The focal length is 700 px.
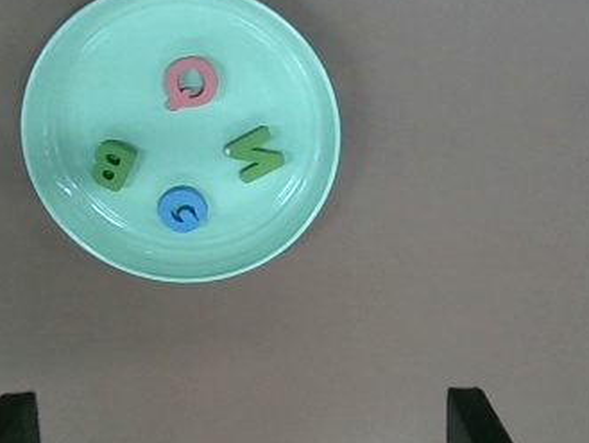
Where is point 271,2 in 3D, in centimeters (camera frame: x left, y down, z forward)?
(1.5, -13.6, 42.1)

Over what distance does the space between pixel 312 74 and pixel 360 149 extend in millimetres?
67

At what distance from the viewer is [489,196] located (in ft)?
1.579

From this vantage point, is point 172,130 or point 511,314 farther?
point 511,314

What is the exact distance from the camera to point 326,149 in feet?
1.449

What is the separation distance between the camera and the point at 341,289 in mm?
507

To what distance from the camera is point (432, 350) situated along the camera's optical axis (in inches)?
20.96

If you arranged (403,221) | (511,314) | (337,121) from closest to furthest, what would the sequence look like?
(337,121)
(403,221)
(511,314)

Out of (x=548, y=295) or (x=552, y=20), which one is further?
(x=548, y=295)

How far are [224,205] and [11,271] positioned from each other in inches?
6.29

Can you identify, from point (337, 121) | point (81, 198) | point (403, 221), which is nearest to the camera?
point (337, 121)

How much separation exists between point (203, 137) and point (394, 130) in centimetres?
12.7

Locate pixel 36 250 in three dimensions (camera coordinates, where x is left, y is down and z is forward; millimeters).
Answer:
(180, 19, 485)

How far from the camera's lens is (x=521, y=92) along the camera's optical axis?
17.75 inches

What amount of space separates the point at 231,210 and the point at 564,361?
0.282 m

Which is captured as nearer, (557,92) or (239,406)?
(557,92)

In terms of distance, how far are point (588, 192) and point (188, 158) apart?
276 millimetres

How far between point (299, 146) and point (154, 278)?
0.130 m

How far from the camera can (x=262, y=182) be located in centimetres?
46.6

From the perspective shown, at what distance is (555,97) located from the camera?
1.485 feet

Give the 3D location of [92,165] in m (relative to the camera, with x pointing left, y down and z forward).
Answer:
(0.134, -0.037, 0.455)

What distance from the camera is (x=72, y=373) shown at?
52.8 cm

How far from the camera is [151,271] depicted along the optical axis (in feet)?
1.536
